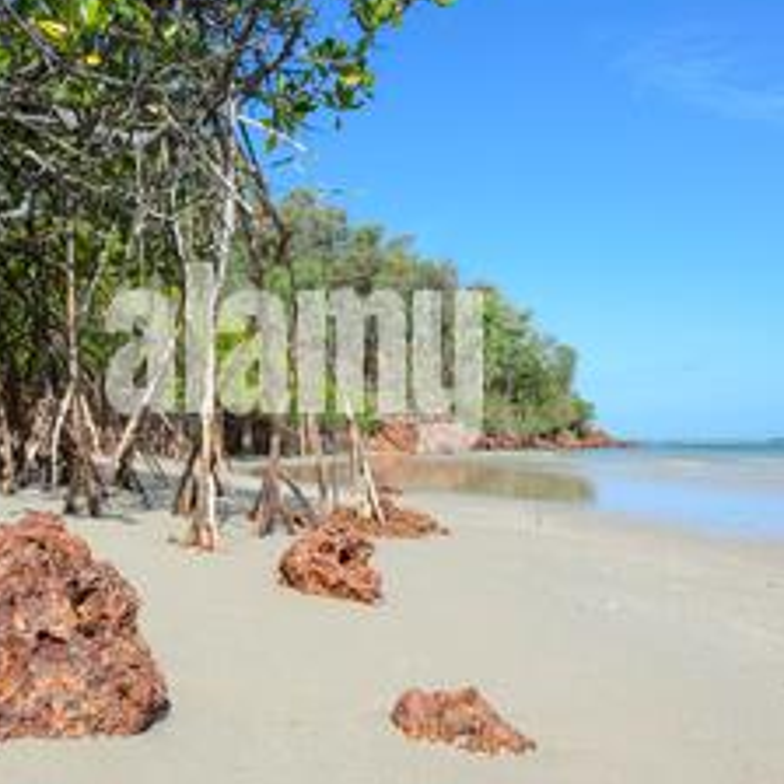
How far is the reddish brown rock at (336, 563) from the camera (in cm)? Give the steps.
Opposite edges: (276, 572), (380, 572)
Physical size ≈ 34.5 cm
Apparent size = 380 − 276 = 104 px
Focal length ≈ 1050 px
Distance = focal length × physical size / apparent size = 1050 × 34.5 / 104 = 348.3 cm
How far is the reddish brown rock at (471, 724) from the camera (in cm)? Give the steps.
Opposite edges: (389, 714), (536, 744)
Physical size ≈ 29.3 cm
Apparent size = √((536 − 389)² + (744 − 714)²) = 150 px
Distance = focal length × physical size / apparent size = 1050 × 29.3 / 150 = 205.1 cm
